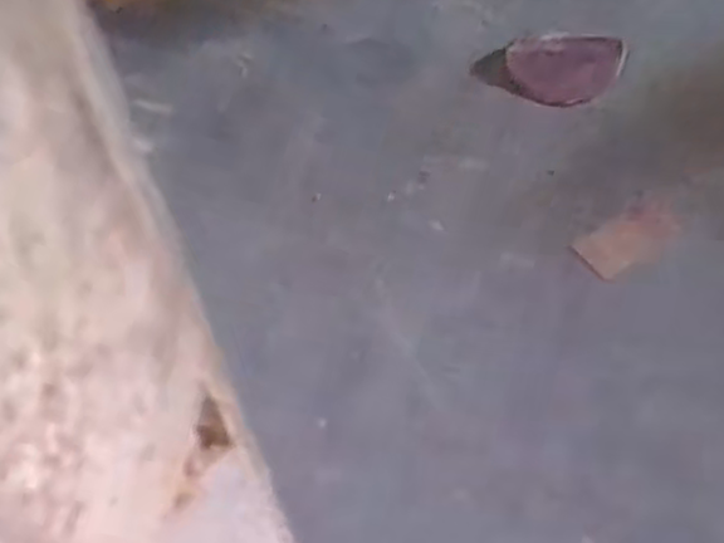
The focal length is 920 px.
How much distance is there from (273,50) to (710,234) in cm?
41.2

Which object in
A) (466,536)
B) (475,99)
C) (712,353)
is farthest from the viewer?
(475,99)

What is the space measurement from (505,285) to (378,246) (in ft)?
0.331

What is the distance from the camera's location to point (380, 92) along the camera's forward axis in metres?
0.816

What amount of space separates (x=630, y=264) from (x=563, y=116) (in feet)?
0.528

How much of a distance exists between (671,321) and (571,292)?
7.2cm

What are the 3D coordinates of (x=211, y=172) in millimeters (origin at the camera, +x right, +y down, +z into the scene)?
(-120, -79, 741)

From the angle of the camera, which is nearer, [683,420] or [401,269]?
[683,420]

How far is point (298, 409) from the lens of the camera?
62.5 cm

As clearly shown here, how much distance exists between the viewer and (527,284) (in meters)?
0.665

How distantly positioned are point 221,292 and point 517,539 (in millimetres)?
268

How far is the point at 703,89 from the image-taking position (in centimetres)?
75.9

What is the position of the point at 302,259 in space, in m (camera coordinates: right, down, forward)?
(-0.045, -0.009, 0.692)

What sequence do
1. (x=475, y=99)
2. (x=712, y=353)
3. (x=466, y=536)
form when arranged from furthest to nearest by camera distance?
(x=475, y=99) > (x=712, y=353) > (x=466, y=536)

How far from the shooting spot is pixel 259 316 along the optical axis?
2.172ft

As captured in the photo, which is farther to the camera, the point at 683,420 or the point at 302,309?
the point at 302,309

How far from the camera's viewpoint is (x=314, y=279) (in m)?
0.683

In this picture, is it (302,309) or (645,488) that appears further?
(302,309)

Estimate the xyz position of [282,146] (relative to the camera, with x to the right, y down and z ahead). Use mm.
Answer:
(-66, -104, 771)

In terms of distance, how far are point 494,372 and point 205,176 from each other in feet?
0.918

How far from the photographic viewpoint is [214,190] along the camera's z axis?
72.4 centimetres

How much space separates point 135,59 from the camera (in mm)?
831

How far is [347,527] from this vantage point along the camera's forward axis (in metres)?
0.577
